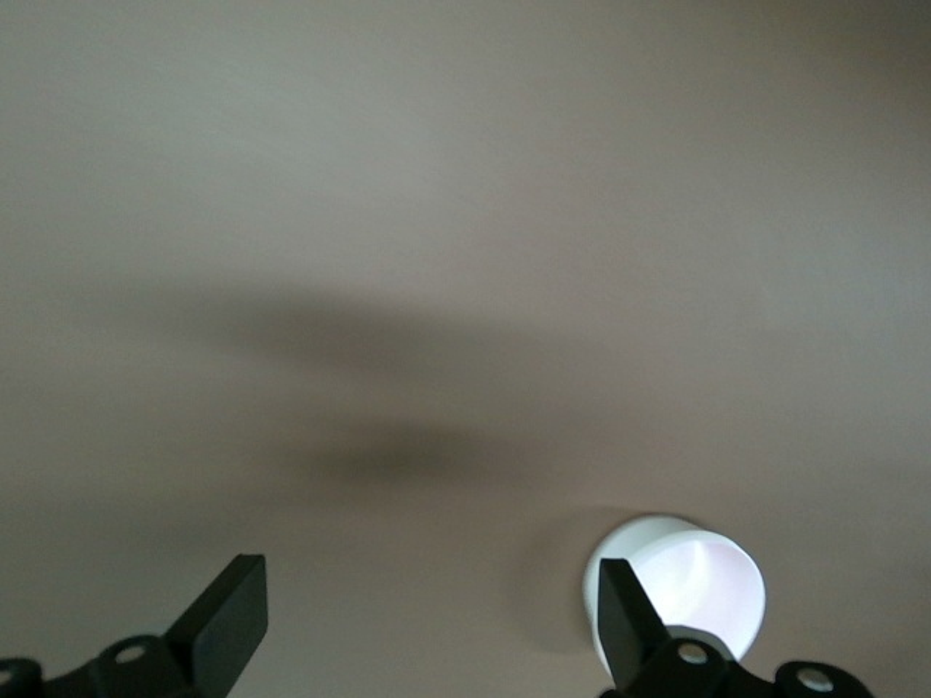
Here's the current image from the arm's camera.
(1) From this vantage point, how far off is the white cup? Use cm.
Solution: Around 40.7 centimeters.
